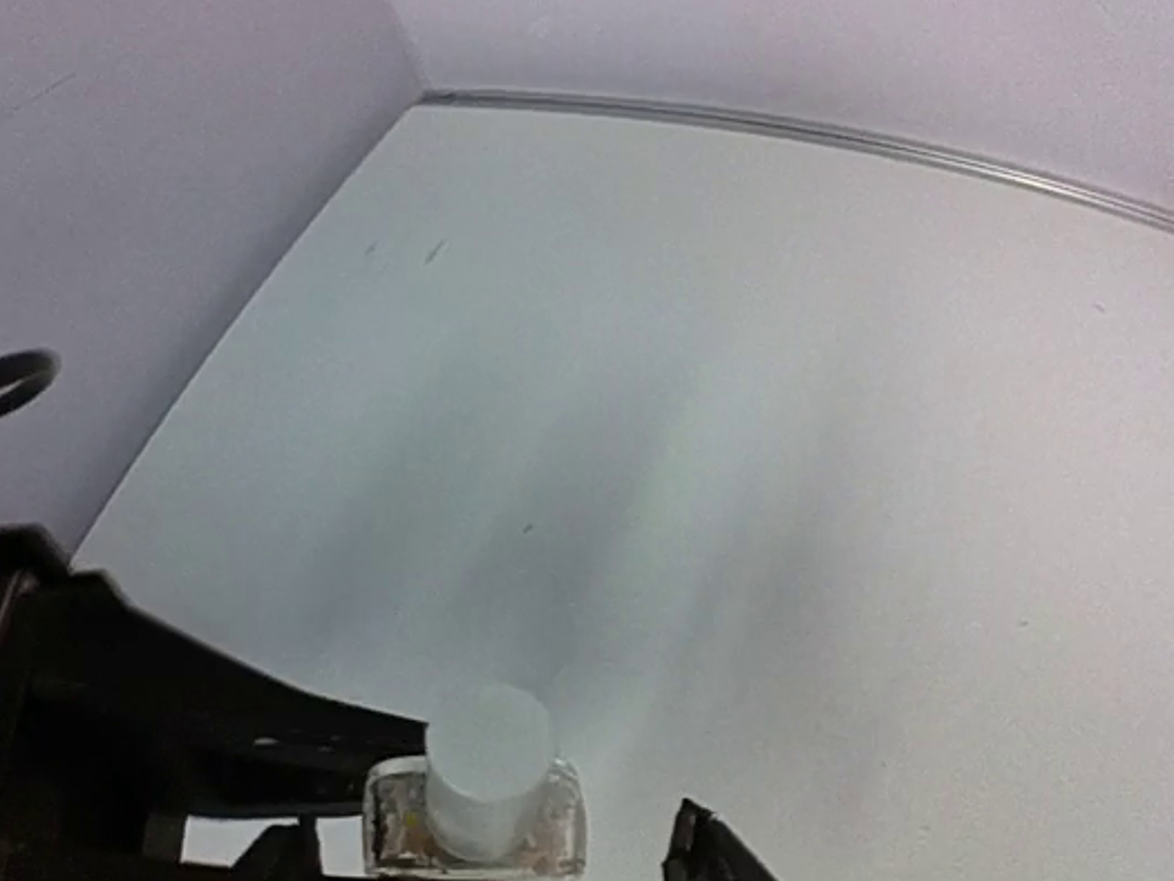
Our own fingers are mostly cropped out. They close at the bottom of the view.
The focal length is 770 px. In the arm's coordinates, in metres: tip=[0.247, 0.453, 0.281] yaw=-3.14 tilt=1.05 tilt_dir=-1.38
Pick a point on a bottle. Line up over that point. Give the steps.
Bottle: pixel (481, 810)
Where the gripper would land: (552, 856)
Offset right in the picture ≈ -0.006 m
Offset up in the picture ≈ 0.007 m
Picture right, in the arm's axes = (cos(yaw), sin(yaw)) = (cos(-3.14), sin(-3.14)) = (-1.000, -0.002)
Picture up, in the arm's axes = (-sin(yaw), cos(yaw)) = (0.002, -1.000)
Move = offset right × picture right + offset up × picture up = -0.006 × (-1.000, -0.002) + 0.007 × (0.002, -1.000) = (0.006, -0.007) m
Target = tip + move = (0.247, 0.453) + (0.006, -0.007) = (0.253, 0.446) m
Distance to move = √(0.006² + (-0.007)²) = 0.009 m
Lined up already (within 0.02 m)? 0.009 < 0.02, so yes
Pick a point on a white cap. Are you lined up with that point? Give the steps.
White cap: pixel (493, 741)
Where the gripper would land: (552, 856)
Offset right in the picture ≈ -0.003 m
Offset up in the picture ≈ 0.016 m
Picture right, in the arm's axes = (cos(yaw), sin(yaw)) = (cos(-3.14), sin(-3.14)) = (-1.000, -0.002)
Picture up, in the arm's axes = (-sin(yaw), cos(yaw)) = (0.002, -1.000)
Move = offset right × picture right + offset up × picture up = -0.003 × (-1.000, -0.002) + 0.016 × (0.002, -1.000) = (0.003, -0.016) m
Target = tip + move = (0.247, 0.453) + (0.003, -0.016) = (0.250, 0.437) m
Distance to move = √(0.003² + (-0.016)²) = 0.016 m
Lined up (within 0.02 m)? 0.016 < 0.02, so yes
